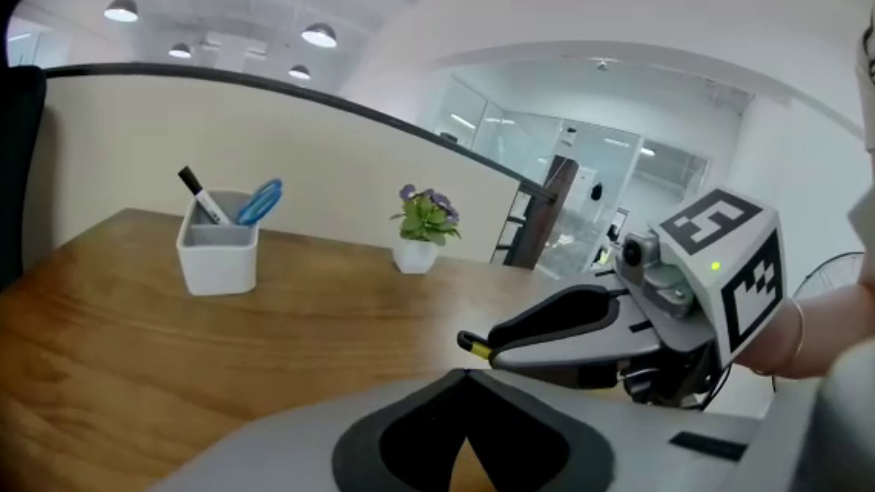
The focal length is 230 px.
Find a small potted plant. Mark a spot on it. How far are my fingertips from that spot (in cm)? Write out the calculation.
Where the fingertips would meet: at (480, 361), depth ≈ 11.0 cm
Small potted plant: at (430, 220), depth ≈ 34.7 cm
Forward = object depth − fingertip depth = 34.7 − 11.0 = 23.7 cm
Right of the fingertips ≈ -6.0 cm
Down from the fingertips ≈ -10.7 cm
Distance = √(forward² + right² + down²) = √(23.7² + (-6.0)² + (-10.7)²) = 26.7 cm
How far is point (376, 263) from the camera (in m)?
0.40
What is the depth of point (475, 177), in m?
0.82
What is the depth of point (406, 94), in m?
2.87
